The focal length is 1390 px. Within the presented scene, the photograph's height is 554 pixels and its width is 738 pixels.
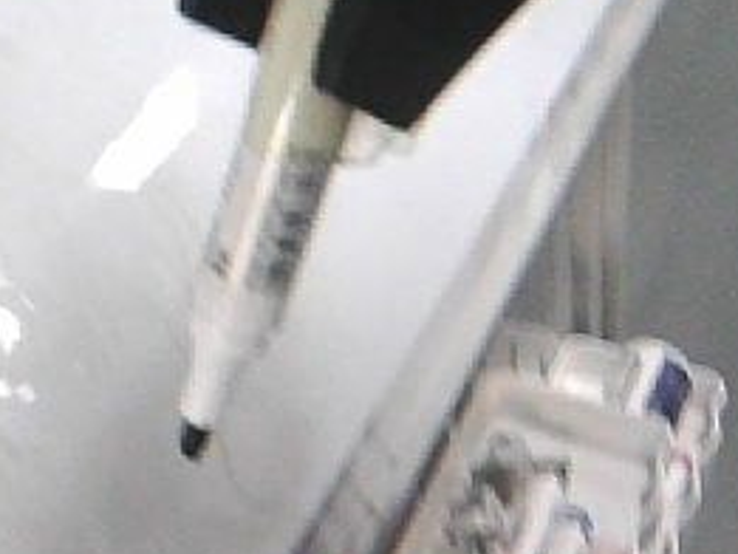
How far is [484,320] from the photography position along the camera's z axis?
0.417m

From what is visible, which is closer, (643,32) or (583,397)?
(643,32)

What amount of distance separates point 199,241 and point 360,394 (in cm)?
6.2

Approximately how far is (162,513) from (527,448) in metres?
0.273

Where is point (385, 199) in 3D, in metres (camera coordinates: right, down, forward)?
(0.005, -0.023, 0.416)

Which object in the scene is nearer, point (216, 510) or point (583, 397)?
point (216, 510)

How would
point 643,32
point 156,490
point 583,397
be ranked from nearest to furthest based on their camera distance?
point 156,490 < point 643,32 < point 583,397

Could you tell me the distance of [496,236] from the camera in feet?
1.448

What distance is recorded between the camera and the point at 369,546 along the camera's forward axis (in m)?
0.356

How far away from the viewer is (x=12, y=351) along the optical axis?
0.316 m

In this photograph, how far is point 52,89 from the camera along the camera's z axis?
13.81 inches

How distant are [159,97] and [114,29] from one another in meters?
0.021

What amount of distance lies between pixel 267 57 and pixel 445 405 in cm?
21.5

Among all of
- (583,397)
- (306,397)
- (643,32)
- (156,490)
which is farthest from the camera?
(583,397)

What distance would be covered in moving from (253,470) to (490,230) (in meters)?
0.132

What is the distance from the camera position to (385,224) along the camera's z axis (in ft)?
1.354

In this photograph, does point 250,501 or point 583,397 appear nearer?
point 250,501

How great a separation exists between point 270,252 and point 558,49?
325mm

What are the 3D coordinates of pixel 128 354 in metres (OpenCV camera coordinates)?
(-0.058, 0.019, 0.336)

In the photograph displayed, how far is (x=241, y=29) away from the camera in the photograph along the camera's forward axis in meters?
0.197

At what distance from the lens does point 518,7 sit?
0.641 feet

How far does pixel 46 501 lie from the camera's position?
30.8 centimetres

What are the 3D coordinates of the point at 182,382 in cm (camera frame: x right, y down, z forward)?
(-4.6, 2.6, 34.3)
